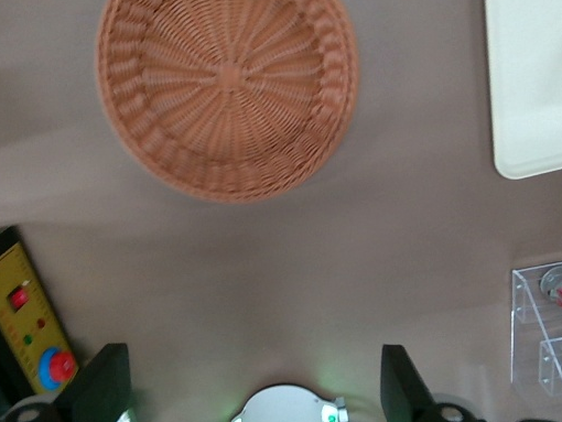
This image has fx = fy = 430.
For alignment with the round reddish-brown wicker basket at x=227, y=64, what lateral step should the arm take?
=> 6.1 cm left
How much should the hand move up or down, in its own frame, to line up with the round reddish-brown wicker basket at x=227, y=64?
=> 17.1 cm up
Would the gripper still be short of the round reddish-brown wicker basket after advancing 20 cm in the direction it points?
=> yep
